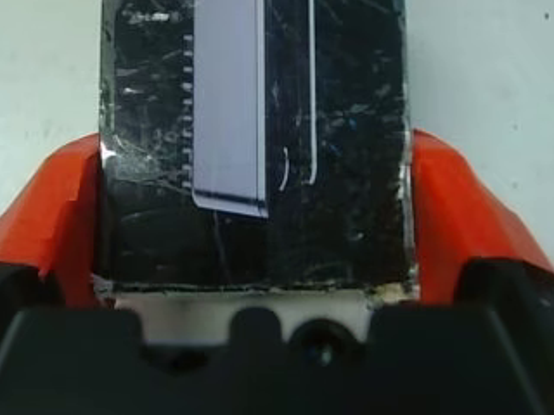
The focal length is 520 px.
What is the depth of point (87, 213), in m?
0.099
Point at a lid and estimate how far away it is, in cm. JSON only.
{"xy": [251, 18], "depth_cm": 10.6}
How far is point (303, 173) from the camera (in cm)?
10.2
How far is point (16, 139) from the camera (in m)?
0.132
